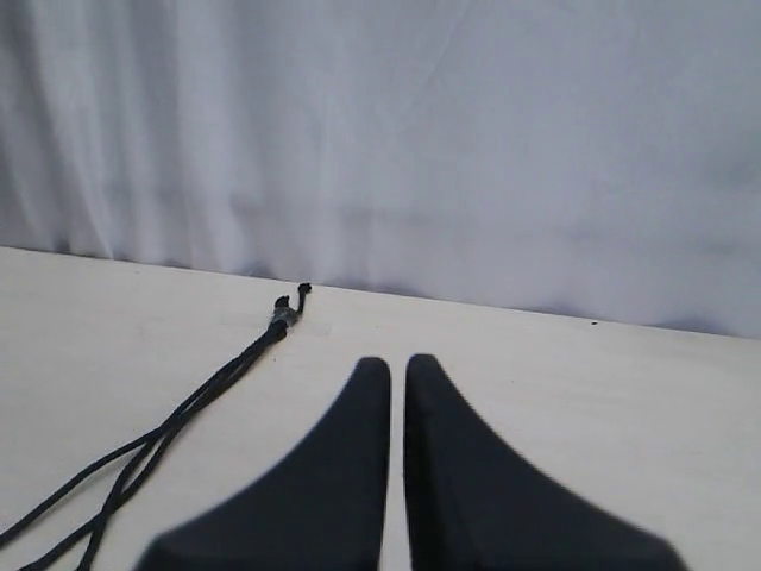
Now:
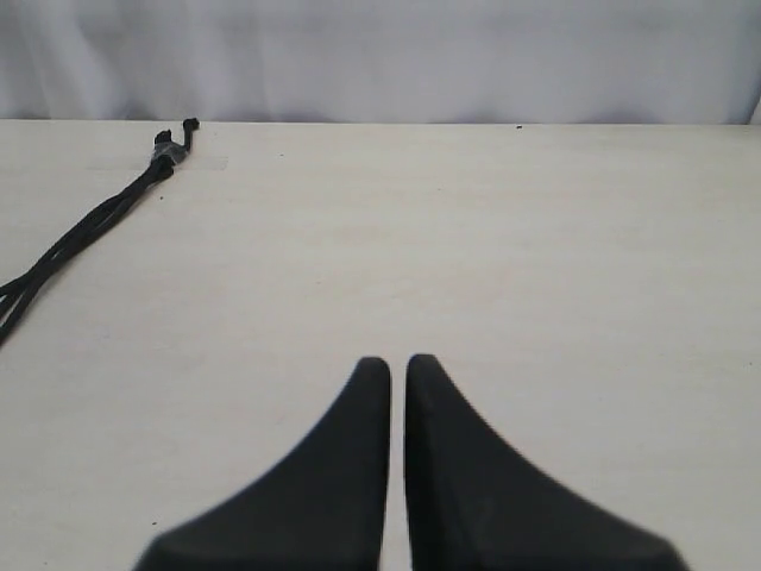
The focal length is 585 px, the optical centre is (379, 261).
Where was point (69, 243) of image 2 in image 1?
[199, 398]
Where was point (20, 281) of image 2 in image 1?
[160, 431]
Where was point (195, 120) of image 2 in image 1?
[308, 285]
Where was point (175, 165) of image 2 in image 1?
[288, 328]
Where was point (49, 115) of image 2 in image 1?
[191, 266]
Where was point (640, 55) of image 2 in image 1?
[712, 273]
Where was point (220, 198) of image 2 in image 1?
[322, 365]
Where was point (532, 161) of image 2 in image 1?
[604, 361]
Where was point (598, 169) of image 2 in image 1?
[667, 379]
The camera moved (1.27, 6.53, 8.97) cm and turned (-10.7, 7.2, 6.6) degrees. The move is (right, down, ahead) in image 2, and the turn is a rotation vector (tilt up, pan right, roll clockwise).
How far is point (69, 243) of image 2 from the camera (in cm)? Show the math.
Match in image 1: (199, 398)
Lens distortion: small
With the camera's turn undone = (199, 398) rotated by (10.7, -7.2, -6.6) degrees = (133, 314)
Parallax in y = 314 − 243 = 71 px
Pixels from centre = 314 − 261 = 53 px
Depth = (focal length × move down − pixels from centre × move ahead) ÷ parallax = (585 × 6.53 − 53 × 8.97) ÷ 71 = (3820.05 − 475.41) ÷ 71 = 3344.64 ÷ 71 = 47.1 cm
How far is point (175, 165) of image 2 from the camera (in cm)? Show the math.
Match in image 1: (288, 328)
Lens distortion: small
With the camera's turn undone = (288, 328) rotated by (10.7, -7.2, -6.6) degrees = (214, 233)
Parallax in y = 233 − 165 = 68 px
Pixels from centre = 233 − 261 = -28 px
Depth = (focal length × move down − pixels from centre × move ahead) ÷ parallax = (585 × 6.53 − (-28) × 8.97) ÷ 68 = (3820.05 − (-251.16)) ÷ 68 = 4071.21 ÷ 68 = 59.9 cm
